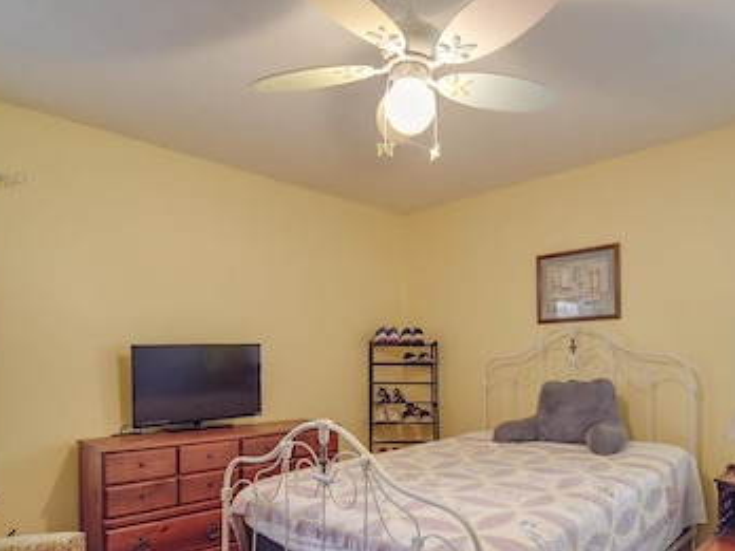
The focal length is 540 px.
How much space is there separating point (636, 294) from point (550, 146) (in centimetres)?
109

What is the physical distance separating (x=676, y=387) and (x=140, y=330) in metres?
3.29

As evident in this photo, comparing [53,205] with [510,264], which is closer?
[53,205]

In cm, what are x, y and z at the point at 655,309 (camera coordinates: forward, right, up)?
(327, 183, -23)

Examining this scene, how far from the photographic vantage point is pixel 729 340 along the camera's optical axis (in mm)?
2937

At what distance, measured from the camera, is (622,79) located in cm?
263

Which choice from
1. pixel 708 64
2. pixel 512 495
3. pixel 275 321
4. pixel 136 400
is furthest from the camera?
pixel 275 321

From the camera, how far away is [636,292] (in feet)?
11.1

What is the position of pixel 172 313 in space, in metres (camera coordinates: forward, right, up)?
(3.46, -1.20, -0.27)

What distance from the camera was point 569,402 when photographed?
3218mm

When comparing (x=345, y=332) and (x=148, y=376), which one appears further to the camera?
(x=345, y=332)

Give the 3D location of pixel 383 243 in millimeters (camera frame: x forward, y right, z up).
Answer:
(4759, 158, 225)

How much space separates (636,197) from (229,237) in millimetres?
2680

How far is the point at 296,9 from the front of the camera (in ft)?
7.25

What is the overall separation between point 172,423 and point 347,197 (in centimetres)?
220

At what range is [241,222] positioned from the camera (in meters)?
3.87

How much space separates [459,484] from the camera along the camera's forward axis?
2.28 m

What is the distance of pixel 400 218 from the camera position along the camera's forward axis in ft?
16.2

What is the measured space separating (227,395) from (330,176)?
1.68 meters

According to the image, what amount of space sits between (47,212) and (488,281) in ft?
9.46

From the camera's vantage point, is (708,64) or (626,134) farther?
(626,134)

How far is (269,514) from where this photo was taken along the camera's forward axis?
2133 mm

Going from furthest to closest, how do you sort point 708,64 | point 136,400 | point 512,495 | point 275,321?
point 275,321
point 136,400
point 708,64
point 512,495
